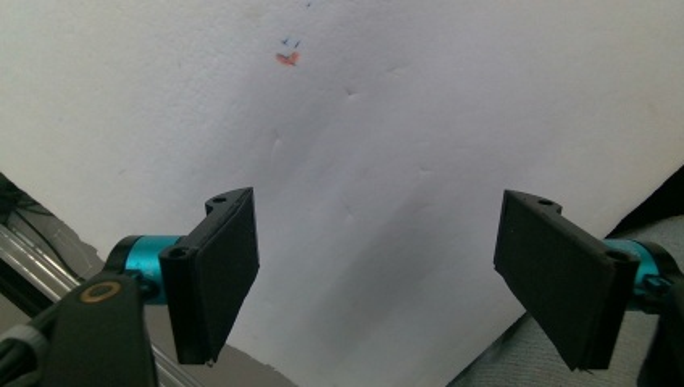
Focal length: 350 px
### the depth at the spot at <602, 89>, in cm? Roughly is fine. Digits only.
13

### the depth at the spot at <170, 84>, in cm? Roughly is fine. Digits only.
15

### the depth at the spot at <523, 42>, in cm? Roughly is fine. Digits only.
13

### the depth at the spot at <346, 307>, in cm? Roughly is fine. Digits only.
16

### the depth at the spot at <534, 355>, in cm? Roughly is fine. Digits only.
14

